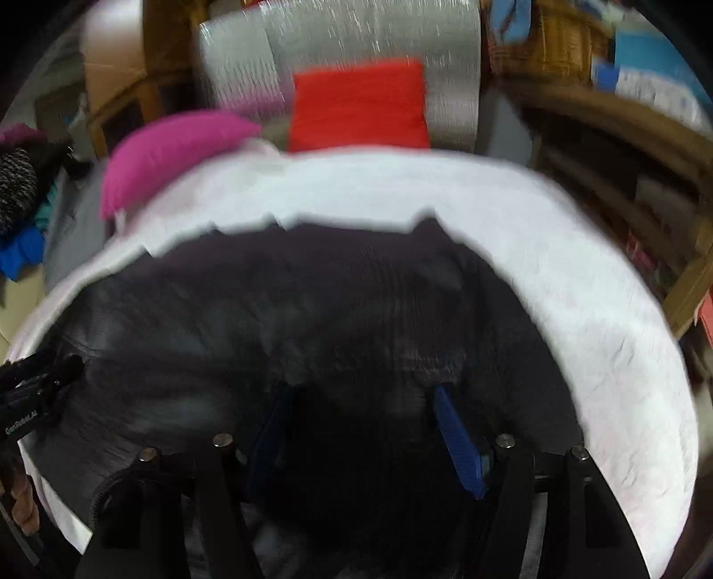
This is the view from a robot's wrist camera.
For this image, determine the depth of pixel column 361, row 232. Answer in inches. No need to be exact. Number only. 10
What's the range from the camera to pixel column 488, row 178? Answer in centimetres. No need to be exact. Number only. 43
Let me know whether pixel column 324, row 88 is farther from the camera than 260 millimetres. Yes.
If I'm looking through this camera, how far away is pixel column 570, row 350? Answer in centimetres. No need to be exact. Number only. 19
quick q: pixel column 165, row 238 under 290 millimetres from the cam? No.
